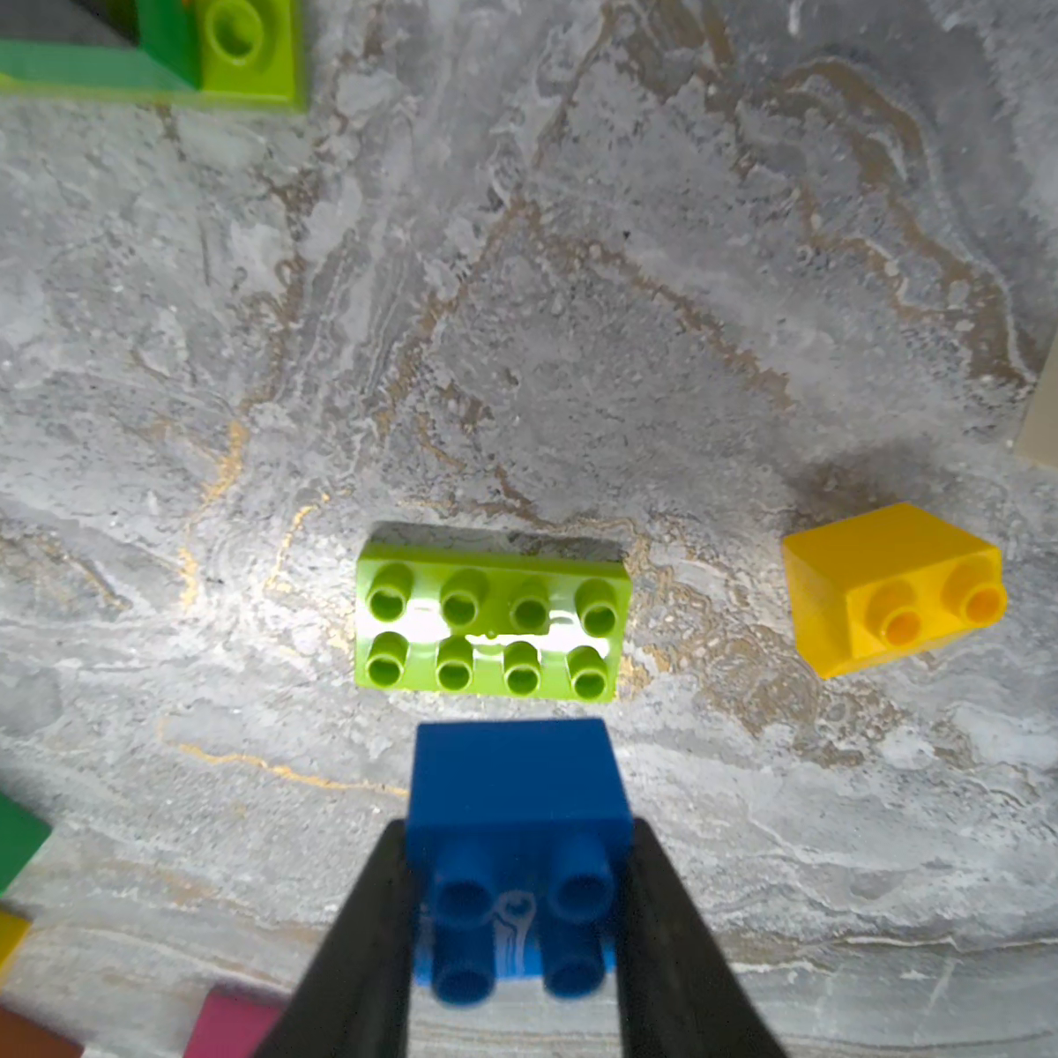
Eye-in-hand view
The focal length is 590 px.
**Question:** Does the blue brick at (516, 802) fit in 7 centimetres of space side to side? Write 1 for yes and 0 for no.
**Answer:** 1

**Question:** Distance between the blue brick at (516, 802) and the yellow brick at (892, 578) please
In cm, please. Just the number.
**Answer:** 8.9

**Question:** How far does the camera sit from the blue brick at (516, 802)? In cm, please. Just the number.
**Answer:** 8.3

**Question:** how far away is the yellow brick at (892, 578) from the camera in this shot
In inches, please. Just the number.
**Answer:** 4.7

